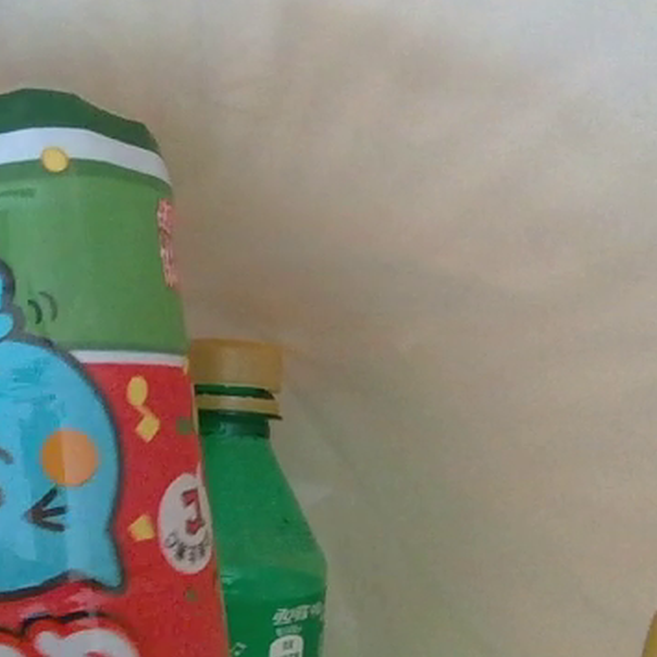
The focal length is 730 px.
<question>What distance is the green bottle located at (x=265, y=617) from the robot's fingertips, in metres? Number only.</question>
<answer>0.08</answer>
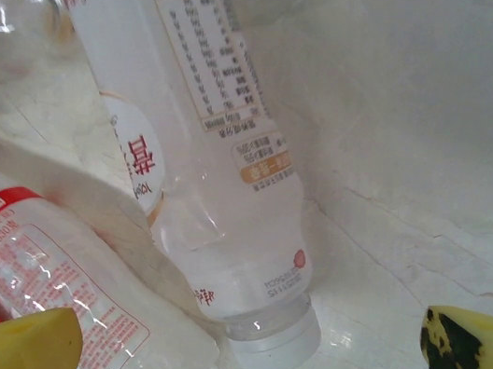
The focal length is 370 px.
<question>What distance is the white-labelled bottle located at (x=220, y=178) from the robot's fingertips, in metres? Number only.</question>
<answer>0.05</answer>
